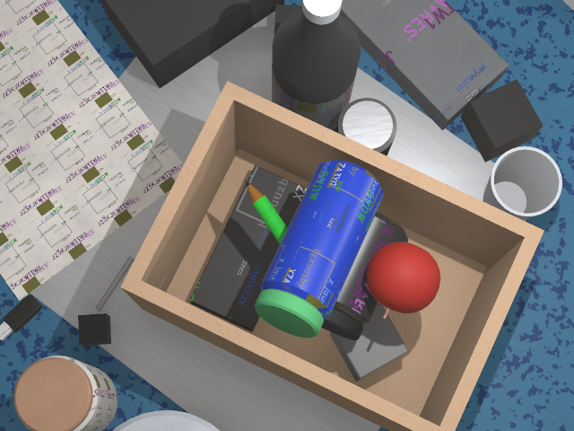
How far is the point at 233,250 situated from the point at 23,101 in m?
0.27

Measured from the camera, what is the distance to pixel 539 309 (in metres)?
1.11

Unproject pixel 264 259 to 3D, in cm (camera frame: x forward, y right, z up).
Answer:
(107.8, -2.2, -4.3)

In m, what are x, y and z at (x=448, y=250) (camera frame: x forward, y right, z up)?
(1.112, 0.161, -0.034)

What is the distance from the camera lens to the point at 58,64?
3.761ft

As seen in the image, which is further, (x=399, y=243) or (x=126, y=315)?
(x=126, y=315)

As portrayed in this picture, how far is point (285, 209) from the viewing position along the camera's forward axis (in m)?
1.09

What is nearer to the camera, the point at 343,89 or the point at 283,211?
the point at 343,89

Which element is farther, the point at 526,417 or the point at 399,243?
the point at 526,417

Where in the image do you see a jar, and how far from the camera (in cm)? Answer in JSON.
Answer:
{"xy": [65, 396], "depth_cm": 93.2}

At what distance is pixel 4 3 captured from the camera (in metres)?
1.16

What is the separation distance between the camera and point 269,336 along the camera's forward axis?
1.09m

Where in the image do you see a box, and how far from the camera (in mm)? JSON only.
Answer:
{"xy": [246, 251], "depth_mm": 1080}

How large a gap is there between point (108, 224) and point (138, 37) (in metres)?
0.19

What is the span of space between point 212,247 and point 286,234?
185 millimetres

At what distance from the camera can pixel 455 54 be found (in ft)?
3.66

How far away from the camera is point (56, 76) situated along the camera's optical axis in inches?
45.03

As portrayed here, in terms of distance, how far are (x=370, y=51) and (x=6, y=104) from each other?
1.230 ft

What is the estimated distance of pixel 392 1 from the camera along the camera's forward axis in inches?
44.27
